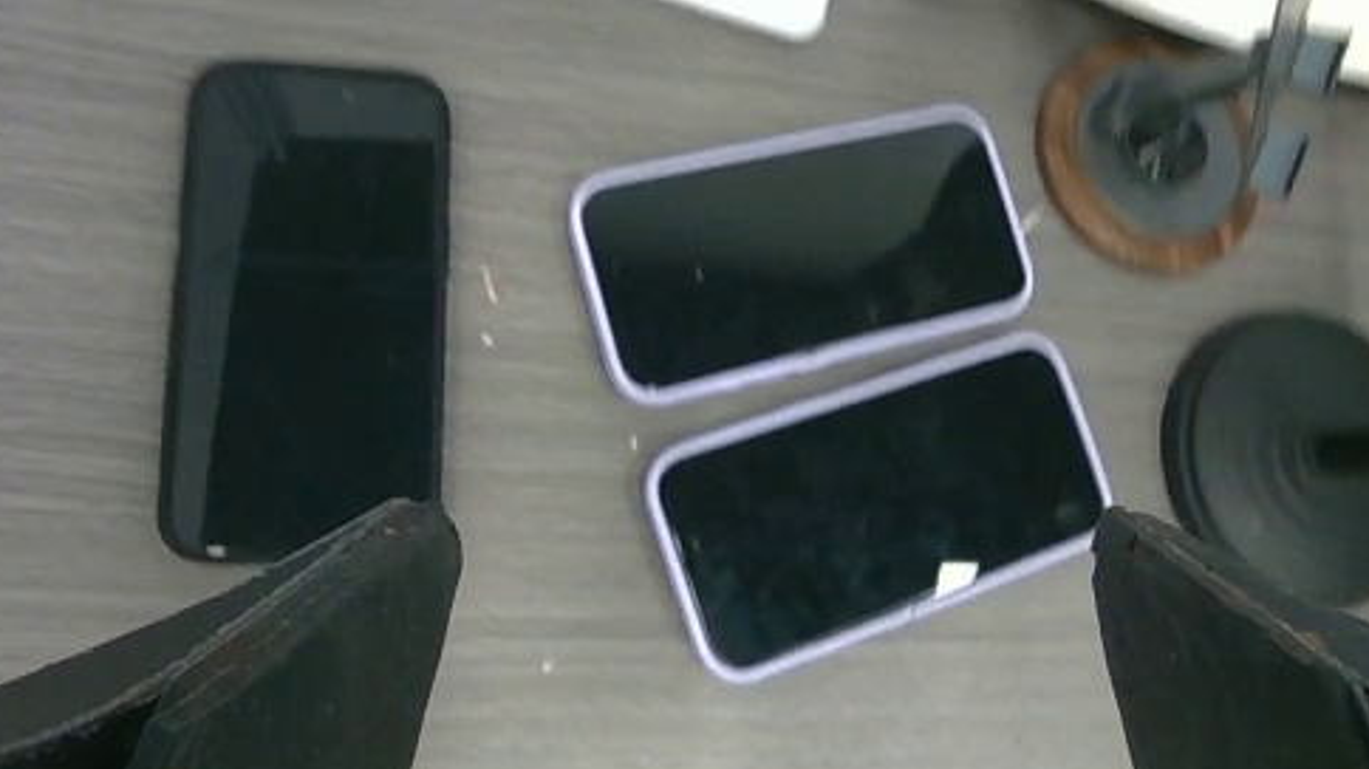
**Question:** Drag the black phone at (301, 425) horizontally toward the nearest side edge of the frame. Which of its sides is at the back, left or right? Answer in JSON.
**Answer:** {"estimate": "right"}

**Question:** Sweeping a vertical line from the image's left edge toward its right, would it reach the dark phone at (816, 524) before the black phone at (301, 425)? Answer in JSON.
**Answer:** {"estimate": "no"}

